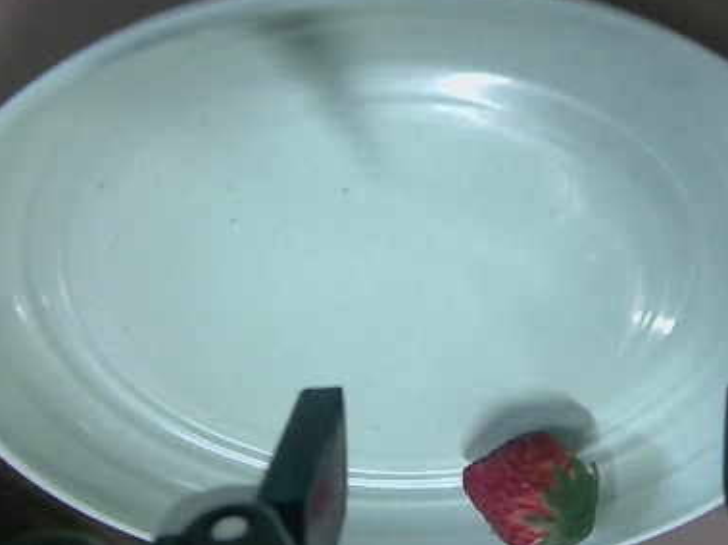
I need the width of the strawberry located at [536, 492]. (in inches) Leave out the unit. Answer: 1.1
